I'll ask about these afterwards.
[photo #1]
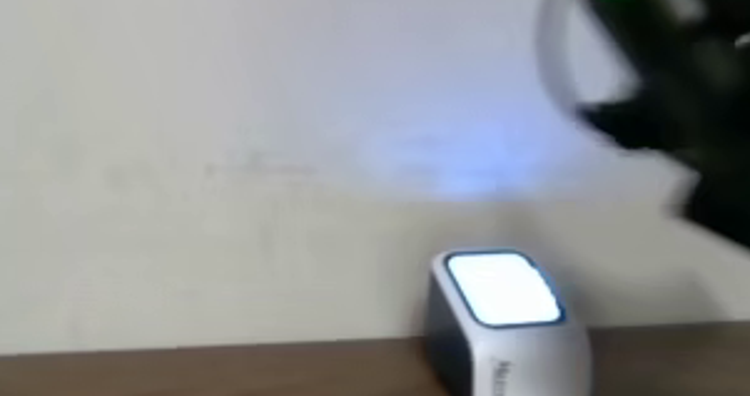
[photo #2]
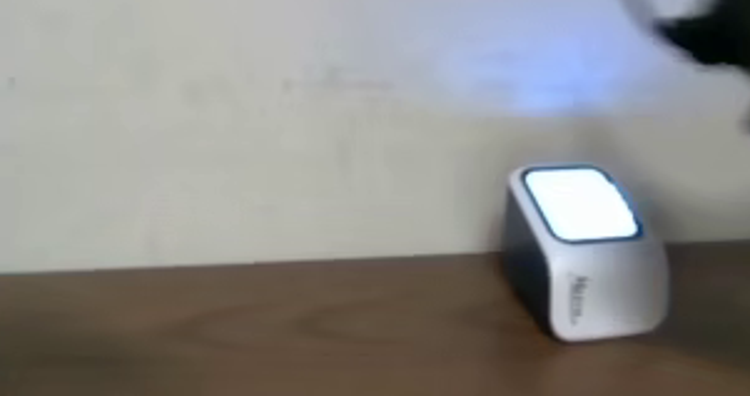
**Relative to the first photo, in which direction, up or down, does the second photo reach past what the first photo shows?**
down

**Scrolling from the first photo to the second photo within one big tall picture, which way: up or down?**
down

